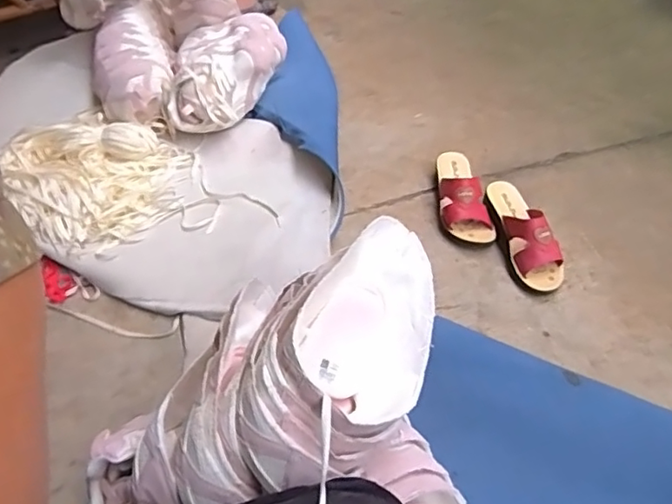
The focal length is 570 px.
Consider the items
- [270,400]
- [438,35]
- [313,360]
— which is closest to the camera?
[270,400]

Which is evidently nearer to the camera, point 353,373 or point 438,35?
point 353,373

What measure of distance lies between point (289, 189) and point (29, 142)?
500 mm

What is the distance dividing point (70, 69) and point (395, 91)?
0.736 m

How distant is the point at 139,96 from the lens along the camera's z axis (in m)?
1.079

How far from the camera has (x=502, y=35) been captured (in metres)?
1.442

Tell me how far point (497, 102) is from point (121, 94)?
78.3cm

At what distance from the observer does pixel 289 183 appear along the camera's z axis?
3.482ft

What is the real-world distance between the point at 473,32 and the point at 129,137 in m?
0.897

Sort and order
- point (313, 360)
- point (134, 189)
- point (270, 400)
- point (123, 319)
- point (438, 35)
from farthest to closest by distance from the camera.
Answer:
point (438, 35) > point (134, 189) > point (123, 319) > point (313, 360) > point (270, 400)

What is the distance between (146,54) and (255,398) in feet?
2.785

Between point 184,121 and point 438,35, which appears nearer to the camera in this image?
point 184,121

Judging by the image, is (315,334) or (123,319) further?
(123,319)

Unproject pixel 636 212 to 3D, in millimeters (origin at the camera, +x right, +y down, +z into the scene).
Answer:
(562, -74, 1064)

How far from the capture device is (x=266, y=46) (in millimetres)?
1119

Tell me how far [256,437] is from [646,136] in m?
1.082

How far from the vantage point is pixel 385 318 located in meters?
0.604

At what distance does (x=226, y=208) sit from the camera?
1.033m

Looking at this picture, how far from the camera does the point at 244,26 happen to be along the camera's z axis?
1165 millimetres

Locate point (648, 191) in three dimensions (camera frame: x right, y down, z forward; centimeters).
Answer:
(60.3, -11.7, 110.1)

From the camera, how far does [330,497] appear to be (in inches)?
16.82

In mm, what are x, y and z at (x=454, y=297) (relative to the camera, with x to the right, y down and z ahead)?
(194, 75, 940)

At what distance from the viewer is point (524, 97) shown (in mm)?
1267
